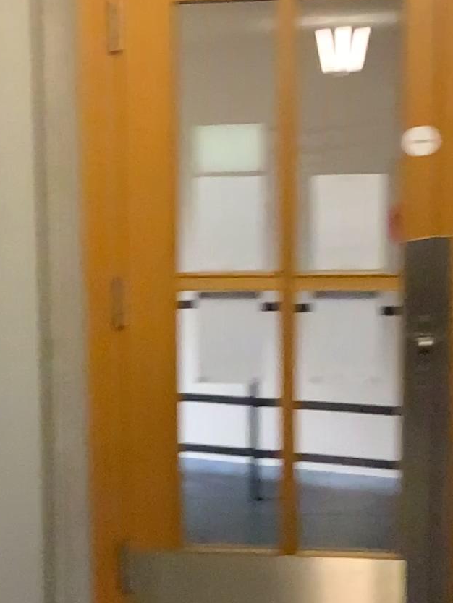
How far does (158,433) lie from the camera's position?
12.1ft

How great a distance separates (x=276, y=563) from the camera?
3.71 metres

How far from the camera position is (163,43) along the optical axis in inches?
140

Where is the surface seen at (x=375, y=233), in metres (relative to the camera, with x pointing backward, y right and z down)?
(-3.60, 0.46, -0.21)

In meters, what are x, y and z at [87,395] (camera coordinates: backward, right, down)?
(-3.69, -0.45, 0.30)

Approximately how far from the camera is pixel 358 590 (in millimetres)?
3730

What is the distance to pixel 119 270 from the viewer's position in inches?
143

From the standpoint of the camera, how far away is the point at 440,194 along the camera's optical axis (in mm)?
3556

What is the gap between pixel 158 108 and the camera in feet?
11.7

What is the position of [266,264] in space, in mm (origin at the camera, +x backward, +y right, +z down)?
(-3663, 125, -115)

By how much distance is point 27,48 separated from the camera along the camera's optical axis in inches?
135

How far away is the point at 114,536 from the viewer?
3.75 m

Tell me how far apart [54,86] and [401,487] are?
1656 mm
